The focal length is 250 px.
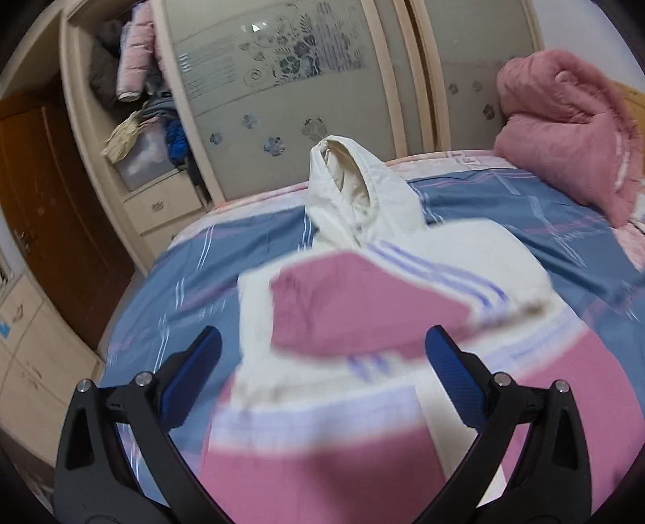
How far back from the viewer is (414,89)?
0.791 metres

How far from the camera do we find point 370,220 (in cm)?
44.2

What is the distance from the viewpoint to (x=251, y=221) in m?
0.689

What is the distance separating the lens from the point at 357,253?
0.369 metres

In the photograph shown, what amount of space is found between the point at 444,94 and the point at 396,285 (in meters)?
0.948

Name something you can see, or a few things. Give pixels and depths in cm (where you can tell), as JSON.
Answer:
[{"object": "rolled pink quilt", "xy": [564, 133]}, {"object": "wardrobe", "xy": [302, 80], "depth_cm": 73.3}, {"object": "bed", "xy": [504, 210], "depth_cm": 47.3}, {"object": "hood", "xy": [355, 197], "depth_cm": 49.1}]

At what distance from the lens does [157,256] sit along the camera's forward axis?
1135 millimetres

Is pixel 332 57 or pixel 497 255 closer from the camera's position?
pixel 497 255

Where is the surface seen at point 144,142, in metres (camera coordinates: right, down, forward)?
(-0.797, -0.508, 0.806)

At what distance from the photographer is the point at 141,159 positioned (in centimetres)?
85.0

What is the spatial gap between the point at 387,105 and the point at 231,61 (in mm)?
618

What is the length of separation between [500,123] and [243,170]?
1.222 m

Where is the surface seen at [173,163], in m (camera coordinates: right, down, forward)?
(-0.641, -0.396, 0.870)

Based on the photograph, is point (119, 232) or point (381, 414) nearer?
point (381, 414)

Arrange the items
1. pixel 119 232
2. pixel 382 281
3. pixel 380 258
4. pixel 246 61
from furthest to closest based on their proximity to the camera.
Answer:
1. pixel 119 232
2. pixel 246 61
3. pixel 380 258
4. pixel 382 281

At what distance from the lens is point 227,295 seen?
0.441 m

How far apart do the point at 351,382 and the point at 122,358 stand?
48.1 cm

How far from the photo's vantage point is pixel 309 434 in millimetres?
215
